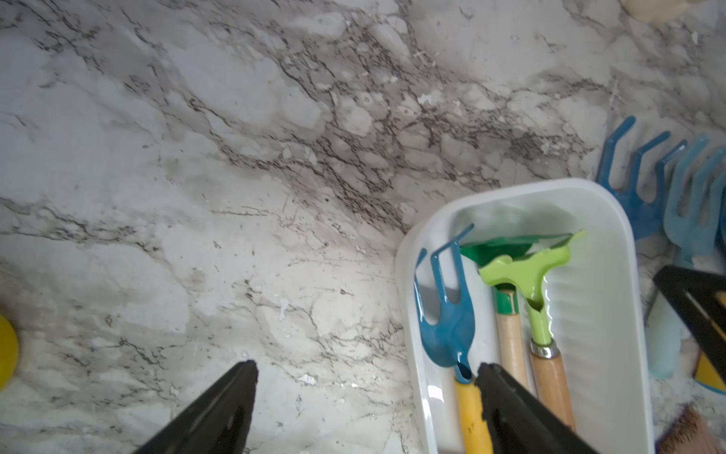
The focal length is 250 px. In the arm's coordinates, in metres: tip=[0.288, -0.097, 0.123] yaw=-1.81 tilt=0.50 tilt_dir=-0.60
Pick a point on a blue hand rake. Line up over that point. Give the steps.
Blue hand rake: at (447, 326)
Where the gripper would land: (339, 297)
Error right in the image ≈ 0.079 m
Error up in the image ≈ -0.018 m
Image right, in the arm's axes = (cos(yaw), sin(yaw)) = (cos(-1.81), sin(-1.81)) = (-0.237, -0.972)
Image up, in the arm's axes = (-sin(yaw), cos(yaw)) = (0.972, -0.237)
Move = error right · image right + error up · image up = 0.079 · (-0.237, -0.972) + (-0.018) · (0.972, -0.237) = (-0.036, -0.073) m
Goal = tip + move = (0.288, -0.097) + (-0.036, -0.073) = (0.252, -0.170) m
Length of the move = √((-0.036)² + (-0.073)²) = 0.081 m
Lined up already (within 0.02 m)? 0.081 ≥ 0.02, so no
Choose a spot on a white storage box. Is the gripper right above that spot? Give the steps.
White storage box: at (613, 314)
Where the gripper would land: (339, 297)
Error right in the image ≈ 0.201 m
Error up in the image ≈ -0.009 m
Image right, in the arm's axes = (cos(yaw), sin(yaw)) = (cos(-1.81), sin(-1.81)) = (-0.237, -0.972)
Image up, in the arm's axes = (-sin(yaw), cos(yaw)) = (0.972, -0.237)
Move = error right · image right + error up · image up = 0.201 · (-0.237, -0.972) + (-0.009) · (0.972, -0.237) = (-0.056, -0.193) m
Goal = tip + move = (0.288, -0.097) + (-0.056, -0.193) = (0.232, -0.290) m
Length of the move = √((-0.056)² + (-0.193)²) = 0.201 m
Lined up (within 0.02 m)? 0.201 ≥ 0.02, so no
